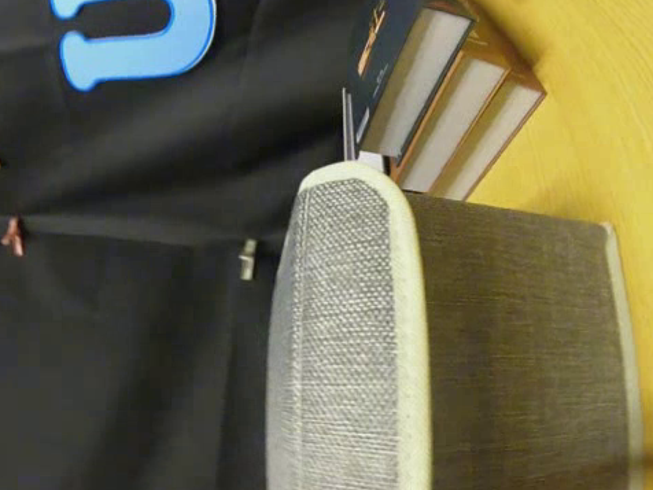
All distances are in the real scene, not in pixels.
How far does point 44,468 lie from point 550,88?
1237 mm

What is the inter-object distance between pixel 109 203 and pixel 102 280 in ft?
0.75

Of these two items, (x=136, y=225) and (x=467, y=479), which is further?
(x=136, y=225)

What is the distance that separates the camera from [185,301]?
1079mm

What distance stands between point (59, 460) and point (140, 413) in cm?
26.6

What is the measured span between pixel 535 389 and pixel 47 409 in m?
1.13

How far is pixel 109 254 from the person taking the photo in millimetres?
1134

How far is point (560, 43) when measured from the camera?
0.29 m

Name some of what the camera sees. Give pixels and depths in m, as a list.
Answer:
- storage box (524, 367): 0.169 m

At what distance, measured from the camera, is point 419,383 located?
0.12 meters

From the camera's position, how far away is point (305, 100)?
0.82 meters

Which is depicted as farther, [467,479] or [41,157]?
[41,157]

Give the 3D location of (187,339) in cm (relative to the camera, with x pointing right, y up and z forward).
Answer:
(-34.0, -24.7, 102.7)

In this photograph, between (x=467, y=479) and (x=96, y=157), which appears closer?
(x=467, y=479)

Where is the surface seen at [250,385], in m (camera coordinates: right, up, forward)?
(-0.182, -0.361, 0.980)

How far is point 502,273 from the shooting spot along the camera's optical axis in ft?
0.61

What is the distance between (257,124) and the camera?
87.5cm

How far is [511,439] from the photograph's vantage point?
0.499 feet
